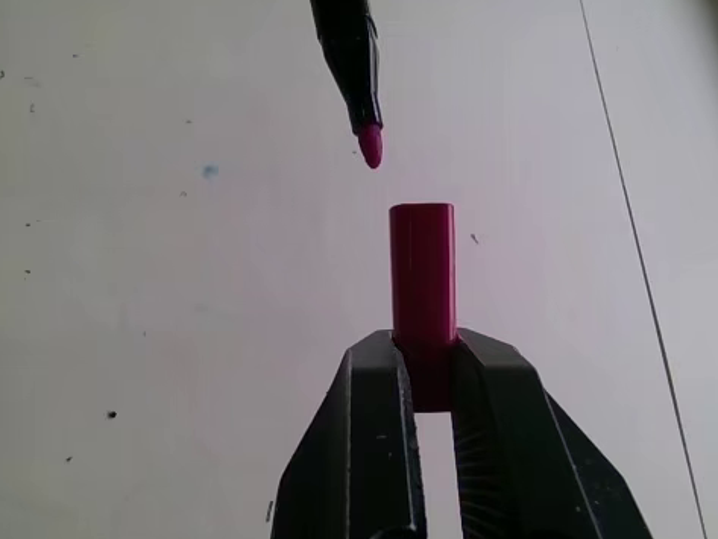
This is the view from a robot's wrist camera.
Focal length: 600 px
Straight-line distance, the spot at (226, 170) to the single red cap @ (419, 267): 0.09 m.
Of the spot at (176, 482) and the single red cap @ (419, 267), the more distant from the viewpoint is the spot at (176, 482).
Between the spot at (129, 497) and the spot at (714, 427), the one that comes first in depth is the spot at (129, 497).
